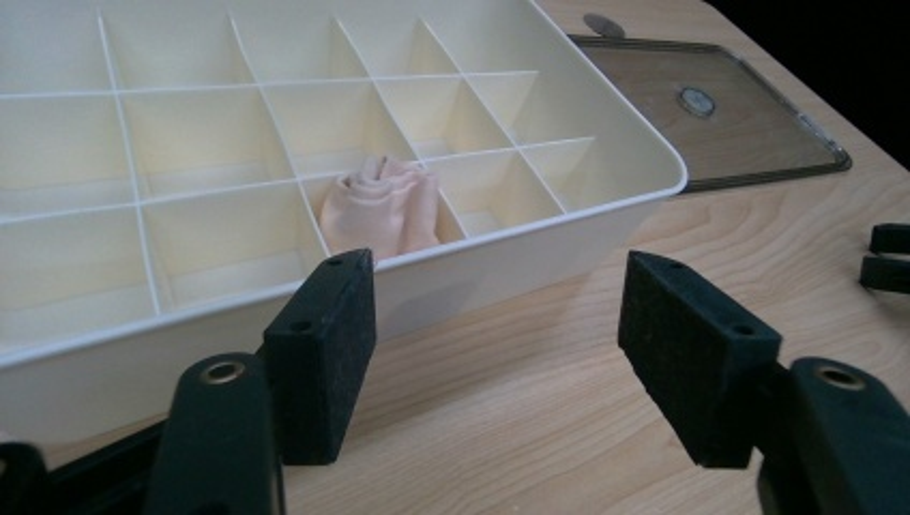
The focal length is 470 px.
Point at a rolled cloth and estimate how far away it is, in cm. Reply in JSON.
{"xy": [383, 202], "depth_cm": 18.7}
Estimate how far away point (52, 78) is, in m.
0.235
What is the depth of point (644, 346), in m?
0.091
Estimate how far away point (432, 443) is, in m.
0.195
